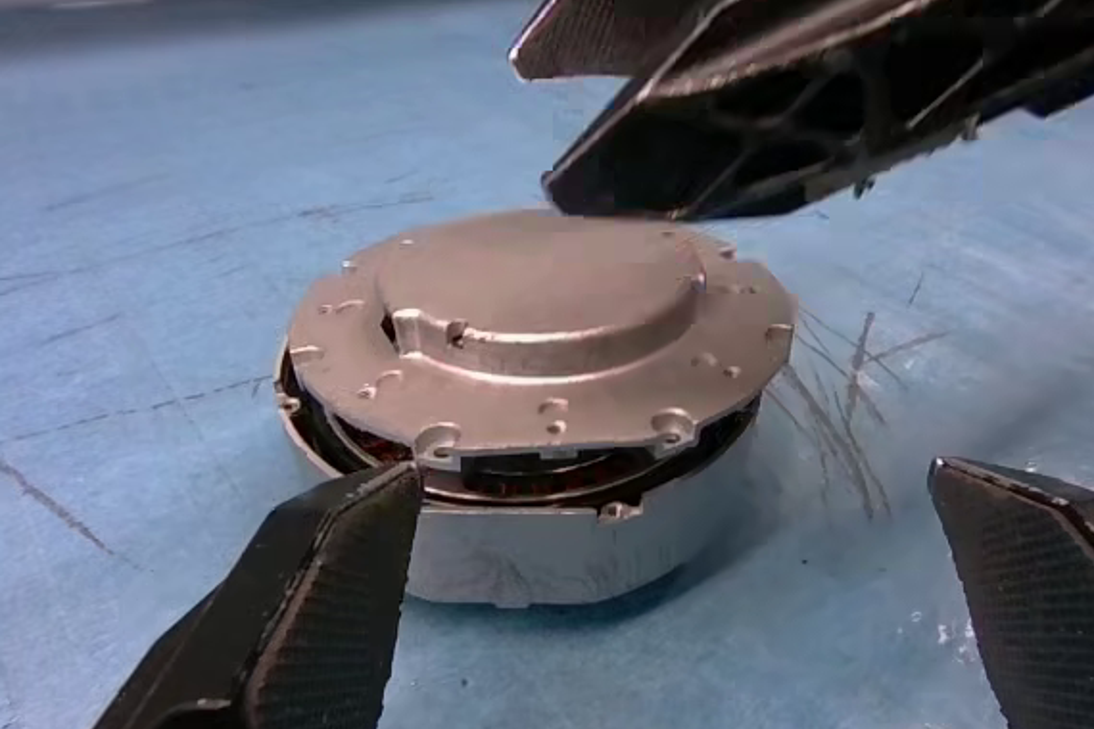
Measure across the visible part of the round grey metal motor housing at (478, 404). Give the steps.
Actual span ≈ 8.4 cm
Edge pixels: (278, 385), (748, 430)
Apparent span = √((748 - 278)² + (430 - 385)²) = 472 px
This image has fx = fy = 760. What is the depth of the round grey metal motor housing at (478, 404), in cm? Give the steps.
Distance = focal length · actual span / apparent span = 760 · 8.4 / 472 = 13.5 cm
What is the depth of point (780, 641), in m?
0.137
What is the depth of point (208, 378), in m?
0.187
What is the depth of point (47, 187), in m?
0.265
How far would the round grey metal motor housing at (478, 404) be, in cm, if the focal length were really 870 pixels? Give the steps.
Distance = focal length · actual span / apparent span = 870 · 8.4 / 472 = 15.5 cm
